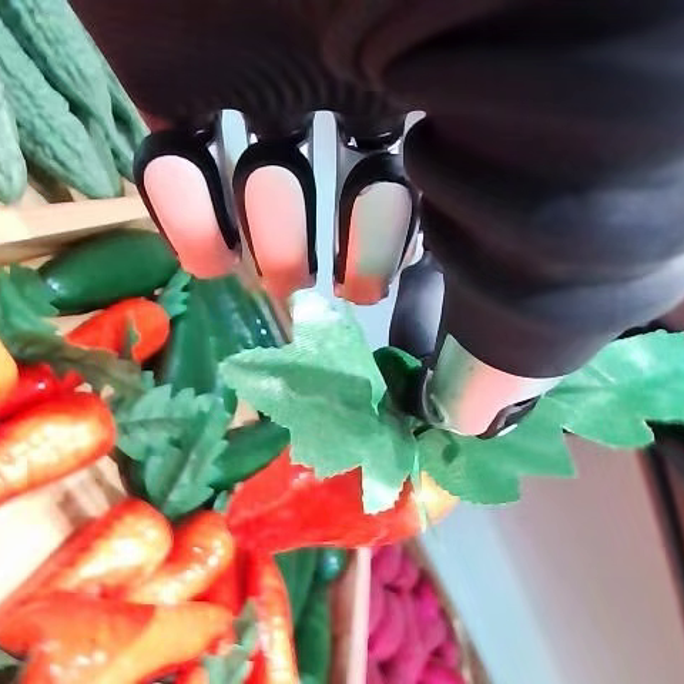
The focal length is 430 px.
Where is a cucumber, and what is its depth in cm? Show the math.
Location: (126, 262)
Edge pixels: (99, 235), (117, 299)
Apparent size = √((117 - 99)² + (299 - 235)²) = 66 px
Real size ≈ 4.3 cm
Depth = focal length × real size / apparent size = 430 × 4.3 / 66 = 28.0 cm
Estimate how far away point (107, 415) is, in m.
0.235
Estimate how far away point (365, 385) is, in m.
0.111
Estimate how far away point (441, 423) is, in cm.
10.5
